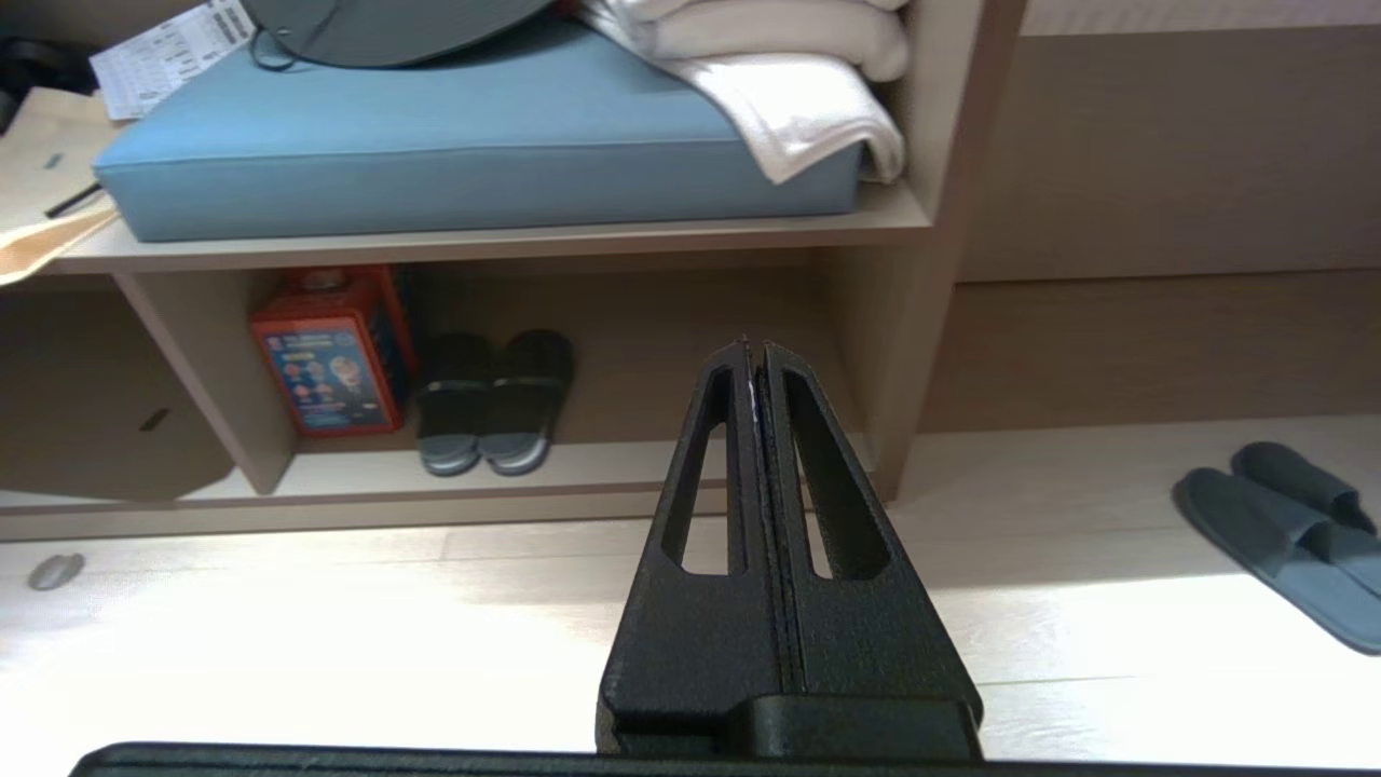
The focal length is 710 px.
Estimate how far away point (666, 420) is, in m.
0.99
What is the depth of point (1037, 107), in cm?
114.2
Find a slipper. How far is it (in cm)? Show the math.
Location: (1263, 527)
Edge pixels: (1267, 584), (1320, 513)
Span in the image = √((1320 - 1267)² + (584 - 513)²) = 89 px
Physical span ≈ 10.5 cm
Distance = focal length · physical span / span in the image = 710 · 10.5 / 89 = 83.8 cm
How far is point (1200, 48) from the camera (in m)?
1.09
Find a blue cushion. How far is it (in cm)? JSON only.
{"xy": [539, 133], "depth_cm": 64.9}
